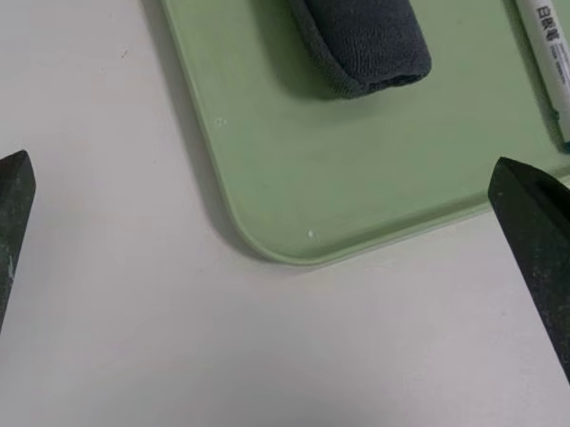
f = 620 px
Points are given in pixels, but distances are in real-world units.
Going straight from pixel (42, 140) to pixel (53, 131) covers 0.007 m.
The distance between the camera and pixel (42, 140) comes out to 0.255 m.
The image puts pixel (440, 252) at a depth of 0.310 m.
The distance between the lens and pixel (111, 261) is 0.257 m.
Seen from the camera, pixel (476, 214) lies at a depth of 0.320 m.
